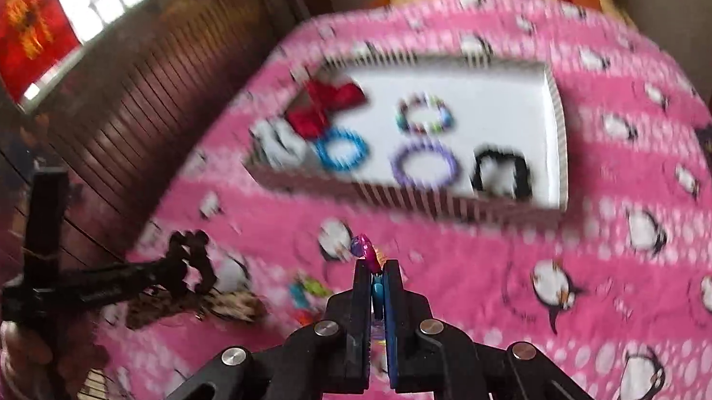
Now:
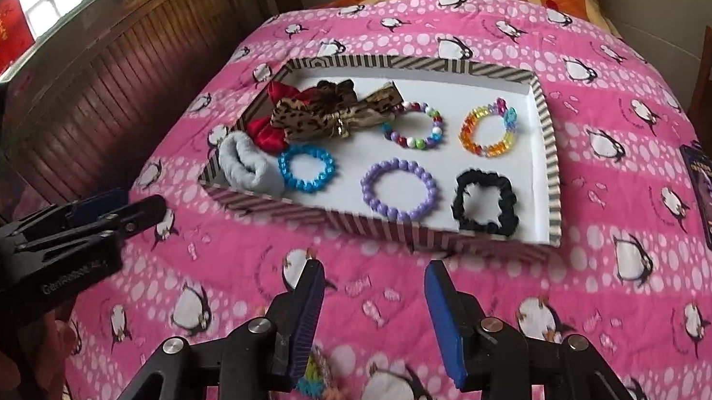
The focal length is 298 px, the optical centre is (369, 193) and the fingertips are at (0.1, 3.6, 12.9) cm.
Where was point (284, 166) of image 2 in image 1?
[321, 149]
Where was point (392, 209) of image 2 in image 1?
[417, 182]
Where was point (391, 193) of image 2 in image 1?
[417, 169]
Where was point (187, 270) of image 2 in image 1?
[230, 243]
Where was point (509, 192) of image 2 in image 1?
[522, 166]
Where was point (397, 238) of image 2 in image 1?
[422, 205]
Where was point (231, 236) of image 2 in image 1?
[272, 211]
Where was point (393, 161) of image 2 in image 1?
[419, 143]
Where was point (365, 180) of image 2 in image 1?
[393, 158]
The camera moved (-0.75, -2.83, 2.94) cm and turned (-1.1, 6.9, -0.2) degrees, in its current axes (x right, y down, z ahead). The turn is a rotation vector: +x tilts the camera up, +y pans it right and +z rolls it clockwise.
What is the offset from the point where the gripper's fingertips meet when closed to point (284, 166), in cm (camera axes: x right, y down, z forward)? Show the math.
Same point in image 1: (321, 149)
Lens distortion: small
With the camera's turn undone = (321, 149) rotated by (1.1, -6.9, 0.2) degrees = (283, 142)
Shift in y = 142 - 166 = -24 px
Pixels from centre = 142 - 193 = -51 px
Depth = (focal length × move down - pixels from centre × move ahead) / shift = (298 × (-2.83) - (-51) × 2.94) / (-24) = (-843.34 - (-149.94)) / (-24) = -693.4 / (-24) = 28.9 cm
Right of the camera ≈ -8.5 cm
Down from the camera ≈ -2.7 cm
Offset = (right, down, depth) - fingertips = (-8.5, -2.7, 28.9) - (0.1, 3.6, 12.9) = (-8.6, -6.3, 16.0) cm
Between the fingers? no
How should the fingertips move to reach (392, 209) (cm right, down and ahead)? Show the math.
Same point in image 1: (417, 182)
Lens distortion: small
With the camera's turn undone = (417, 182) rotated by (1.1, -6.9, 0.2) degrees = (381, 177)
Shift in y = 177 - 209 = -32 px
Pixels from centre = 177 - 193 = -16 px
Depth = (focal length × move down - pixels from centre × move ahead) / shift = (298 × (-2.83) - (-16) × 2.94) / (-32) = (-843.34 - (-47.04)) / (-32) = -796.3 / (-32) = 24.9 cm
Right of the camera = (x - centre x) × depth / focal length = (392 - 369) × 24.9 / 298 = 1.9 cm
Down from the camera = (y - centre y) × depth / focal length = (209 - 193) × 24.9 / 298 = 1.3 cm
Offset = (right, down, depth) - fingertips = (1.9, 1.3, 24.9) - (0.1, 3.6, 12.9) = (1.8, -2.3, 12.0) cm
Between the fingers? no
